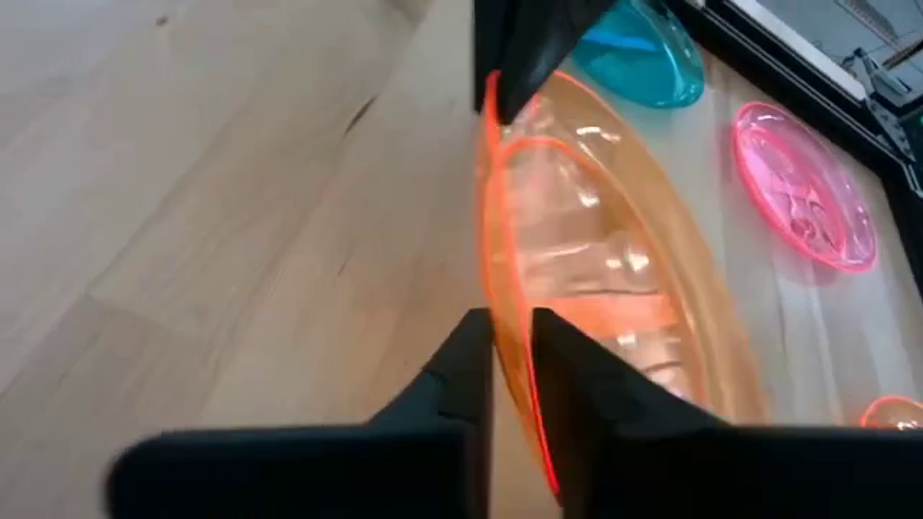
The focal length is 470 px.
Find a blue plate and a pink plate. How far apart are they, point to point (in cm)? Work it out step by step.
Blue plate: pixel (636, 52), depth ≈ 34.9 cm
Pink plate: pixel (799, 185), depth ≈ 39.3 cm
Gap across the image ≈ 18.1 cm
Depth gap = 39.3 − 34.9 = 4.4 cm
Total distance = √(gap across the image² + depth gap²) = √(18.1² + 4.4²) = 18.6 cm
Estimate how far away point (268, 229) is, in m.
0.176
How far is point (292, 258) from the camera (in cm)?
17.5
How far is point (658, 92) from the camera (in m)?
0.338
